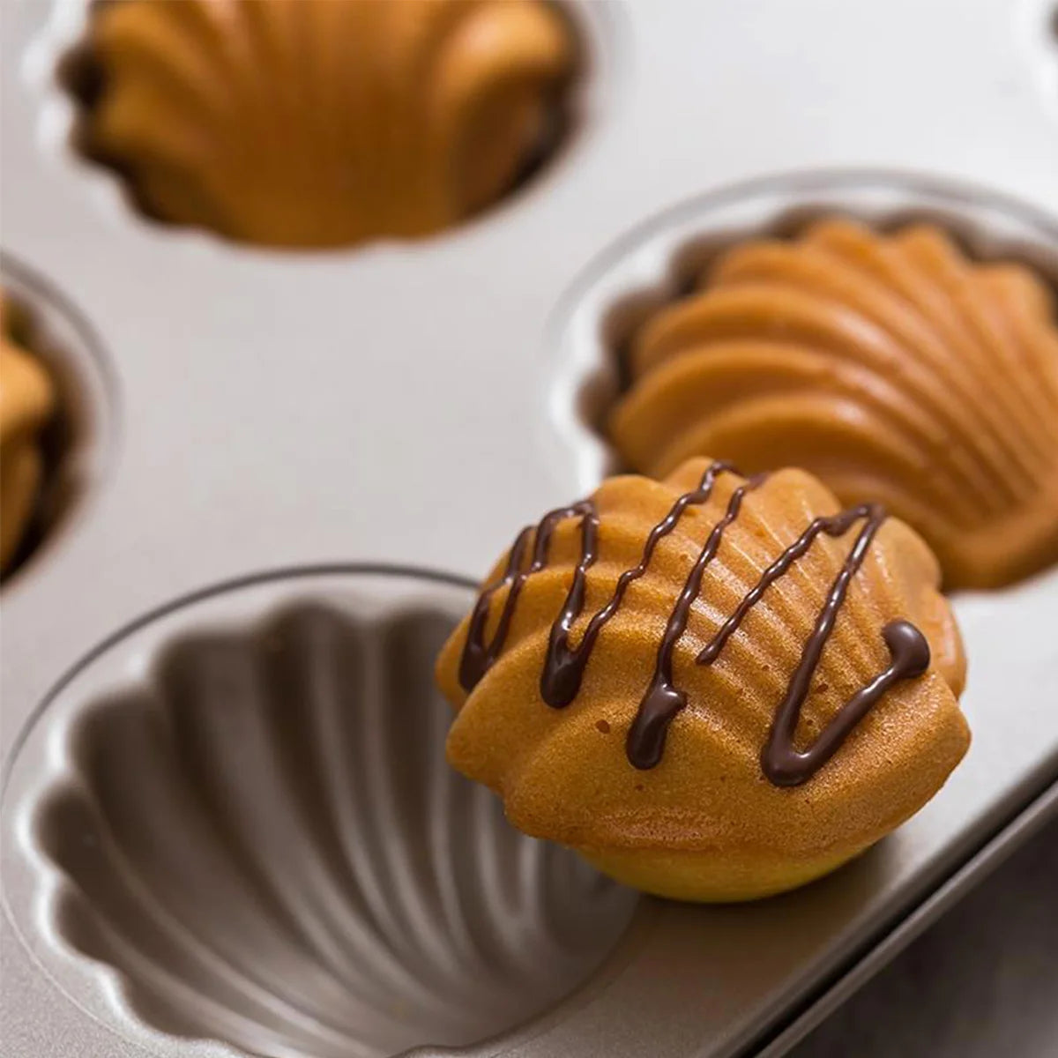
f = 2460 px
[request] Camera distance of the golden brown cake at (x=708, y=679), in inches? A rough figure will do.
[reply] Approx. 12in.
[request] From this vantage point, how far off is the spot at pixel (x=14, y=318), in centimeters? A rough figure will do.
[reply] Approx. 41cm.
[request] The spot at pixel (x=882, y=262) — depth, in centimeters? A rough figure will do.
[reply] Approx. 39cm.
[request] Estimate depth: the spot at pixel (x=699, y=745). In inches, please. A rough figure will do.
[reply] Approx. 12in.
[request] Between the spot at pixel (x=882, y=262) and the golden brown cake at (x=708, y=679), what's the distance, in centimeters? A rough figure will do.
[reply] Approx. 11cm.
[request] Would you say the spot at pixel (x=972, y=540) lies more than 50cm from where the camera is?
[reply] Nope.
